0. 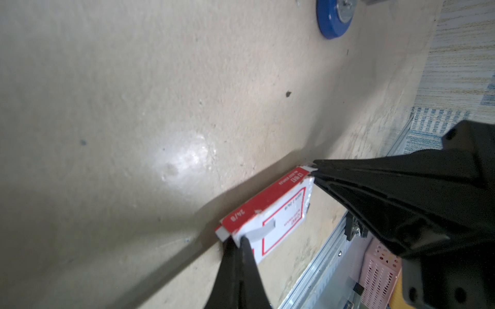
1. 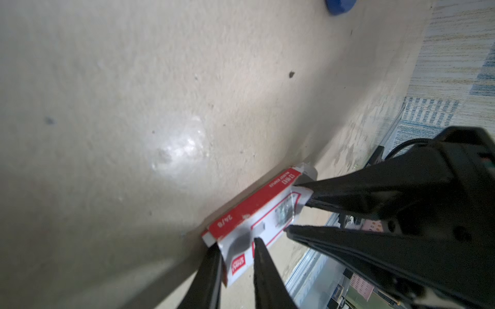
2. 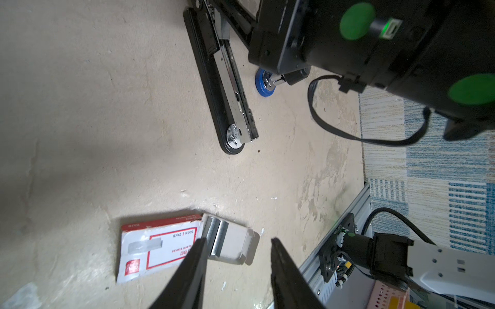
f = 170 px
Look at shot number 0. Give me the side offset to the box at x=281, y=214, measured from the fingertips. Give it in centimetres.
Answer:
2.9 cm right
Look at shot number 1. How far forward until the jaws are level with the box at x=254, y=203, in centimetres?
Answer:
1.5 cm
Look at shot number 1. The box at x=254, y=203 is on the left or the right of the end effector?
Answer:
right
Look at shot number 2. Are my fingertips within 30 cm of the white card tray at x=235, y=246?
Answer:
yes
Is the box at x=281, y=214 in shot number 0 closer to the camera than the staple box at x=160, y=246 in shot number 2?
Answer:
yes
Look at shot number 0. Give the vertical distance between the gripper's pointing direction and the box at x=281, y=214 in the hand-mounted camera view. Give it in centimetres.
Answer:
0.4 cm up
